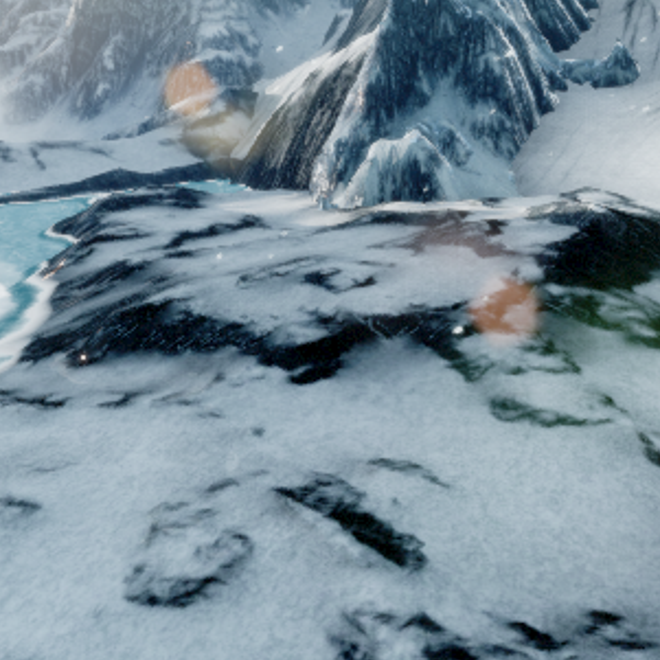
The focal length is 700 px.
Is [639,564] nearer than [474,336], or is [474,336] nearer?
[639,564]

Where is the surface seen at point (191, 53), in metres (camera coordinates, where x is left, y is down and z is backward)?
(11.15, -22.24, -53.14)

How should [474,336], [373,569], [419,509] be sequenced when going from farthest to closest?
[474,336] → [419,509] → [373,569]

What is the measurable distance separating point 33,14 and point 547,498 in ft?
272

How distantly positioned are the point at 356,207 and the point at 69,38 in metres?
54.1

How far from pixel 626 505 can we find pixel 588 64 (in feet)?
79.0

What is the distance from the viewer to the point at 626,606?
14.9ft

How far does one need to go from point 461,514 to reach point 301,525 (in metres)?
1.20

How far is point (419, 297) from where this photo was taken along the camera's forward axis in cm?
954

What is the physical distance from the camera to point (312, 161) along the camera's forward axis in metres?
25.1

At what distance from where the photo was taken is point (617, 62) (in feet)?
79.1

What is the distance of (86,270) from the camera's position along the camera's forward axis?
15139 millimetres

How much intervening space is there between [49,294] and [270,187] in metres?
14.3

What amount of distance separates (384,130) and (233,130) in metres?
22.2

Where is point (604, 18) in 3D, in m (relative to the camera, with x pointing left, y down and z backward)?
(-12.20, -13.78, -29.06)

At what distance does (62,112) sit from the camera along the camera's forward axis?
58.7m

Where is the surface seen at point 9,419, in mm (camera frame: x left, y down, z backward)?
(3393, 879, -7767)

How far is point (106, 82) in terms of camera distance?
5827cm

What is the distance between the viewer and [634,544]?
5.17m

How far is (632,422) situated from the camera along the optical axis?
267 inches

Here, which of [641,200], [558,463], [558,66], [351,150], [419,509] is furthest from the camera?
[558,66]

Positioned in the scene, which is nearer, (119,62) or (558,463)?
(558,463)

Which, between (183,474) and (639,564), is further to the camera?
(183,474)
